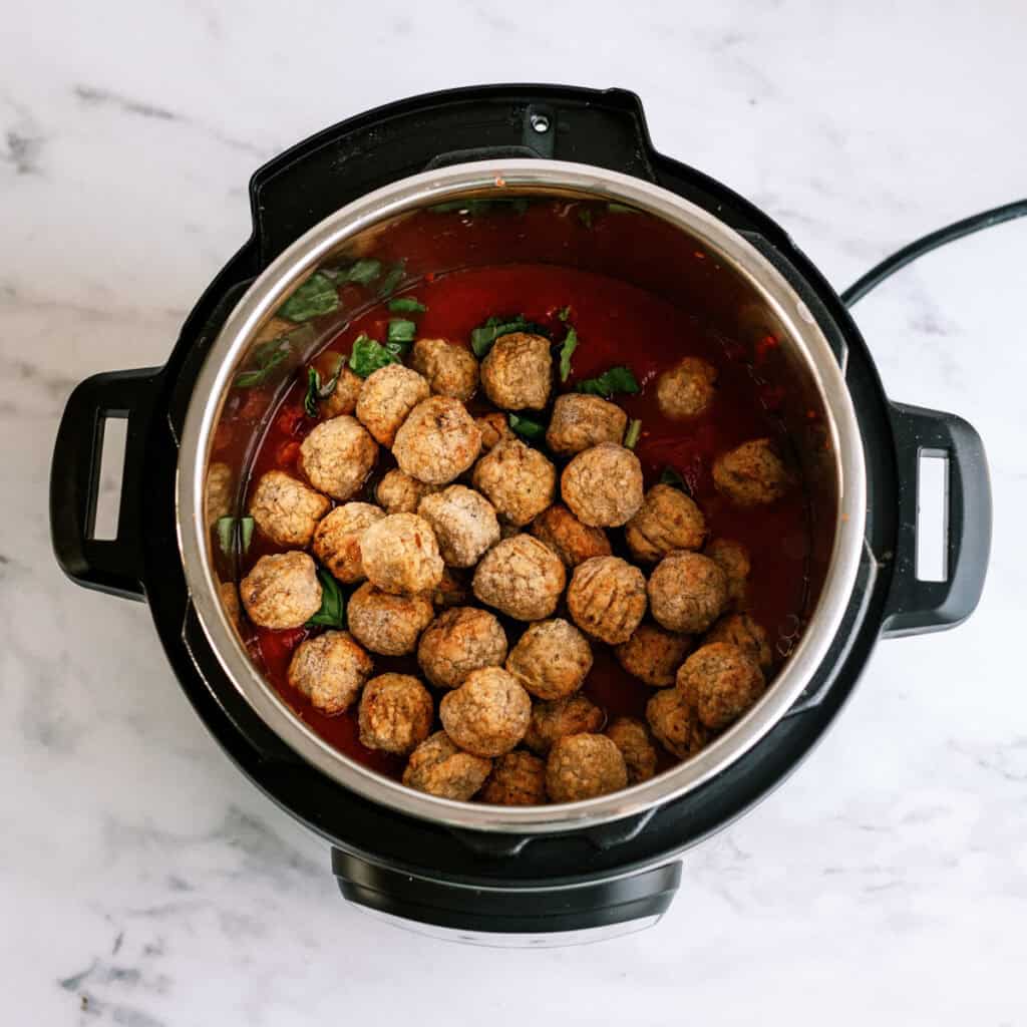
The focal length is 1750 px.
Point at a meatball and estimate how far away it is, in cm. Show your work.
Location: (521, 579)
Endpoints: (476, 569), (563, 588)
Span in the image = sqrt((563 - 476)^2 + (588 - 569)^2) = 89 px
Real span: about 3.2 cm
Distance from the camera = focal length * real span / span in the image = 1750 * 3.2 / 89 = 62.9 cm
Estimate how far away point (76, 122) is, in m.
0.77
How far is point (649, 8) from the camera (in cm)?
78.5
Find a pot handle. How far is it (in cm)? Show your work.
Location: (959, 522)
Endpoints: (935, 631), (941, 413)
Span in the image = sqrt((941 - 935)^2 + (631 - 413)^2) = 218 px
Real span: about 7.8 cm
Distance from the camera = focal length * real span / span in the image = 1750 * 7.8 / 218 = 62.6 cm
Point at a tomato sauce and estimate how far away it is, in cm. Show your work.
Location: (656, 449)
Endpoints: (250, 489), (775, 412)
Span in the image = sqrt((775 - 250)^2 + (489 - 412)^2) = 531 px
Real span: about 20.7 cm
Distance from the camera = focal length * real span / span in the image = 1750 * 20.7 / 531 = 68.2 cm
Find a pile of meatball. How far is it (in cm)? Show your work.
Location: (510, 575)
Endpoints: (264, 476), (761, 678)
Span in the image = sqrt((761 - 264)^2 + (678 - 476)^2) = 536 px
Real span: about 19.8 cm
Distance from the camera = focal length * real span / span in the image = 1750 * 19.8 / 536 = 64.6 cm
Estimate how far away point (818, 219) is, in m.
0.77
